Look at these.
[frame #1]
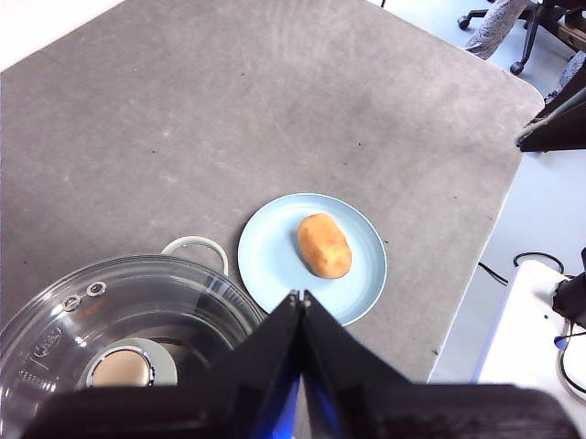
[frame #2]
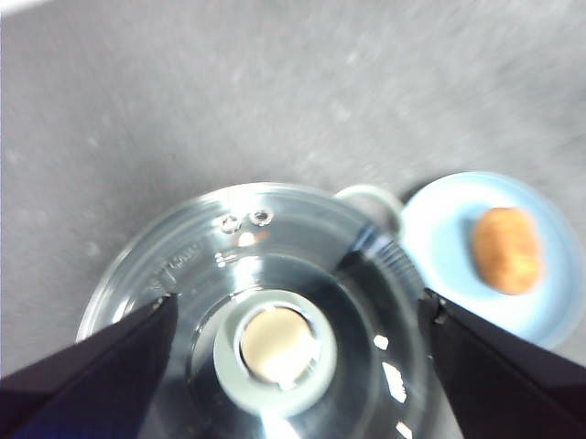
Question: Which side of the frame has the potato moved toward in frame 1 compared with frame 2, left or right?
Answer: left

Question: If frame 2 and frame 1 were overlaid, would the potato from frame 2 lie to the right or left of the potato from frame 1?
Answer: right

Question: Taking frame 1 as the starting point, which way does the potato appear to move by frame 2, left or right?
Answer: right

